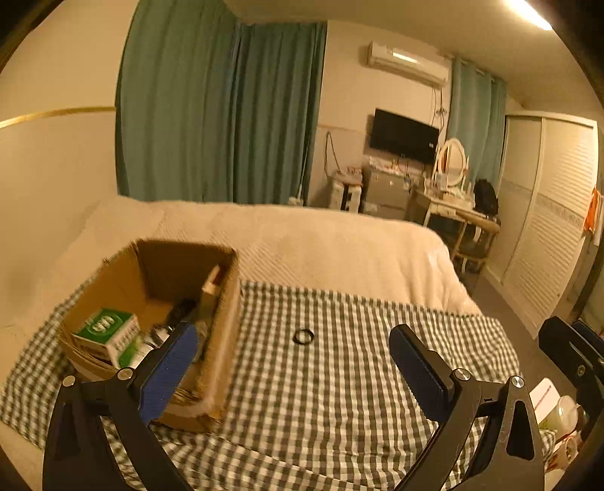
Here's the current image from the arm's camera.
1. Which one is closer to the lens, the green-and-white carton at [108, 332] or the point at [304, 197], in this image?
the green-and-white carton at [108, 332]
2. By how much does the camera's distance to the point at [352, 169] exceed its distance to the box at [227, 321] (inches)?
71 inches
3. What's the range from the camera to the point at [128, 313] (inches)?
11 inches
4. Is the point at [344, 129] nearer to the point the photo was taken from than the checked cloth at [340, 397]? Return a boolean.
false
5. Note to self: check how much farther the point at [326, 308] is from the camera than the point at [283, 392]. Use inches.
7 inches
